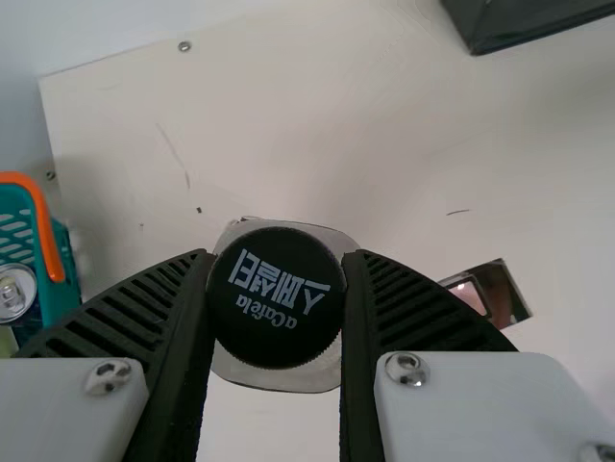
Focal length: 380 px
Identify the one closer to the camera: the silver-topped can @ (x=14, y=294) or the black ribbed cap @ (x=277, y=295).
black ribbed cap
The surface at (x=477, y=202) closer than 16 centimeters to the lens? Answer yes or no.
no
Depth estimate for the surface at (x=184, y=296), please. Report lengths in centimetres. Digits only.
9.9
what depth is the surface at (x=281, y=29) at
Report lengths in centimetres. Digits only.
46.0
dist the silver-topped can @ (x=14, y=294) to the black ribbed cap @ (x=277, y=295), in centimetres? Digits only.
35.7
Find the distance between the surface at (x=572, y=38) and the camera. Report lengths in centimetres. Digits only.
45.6
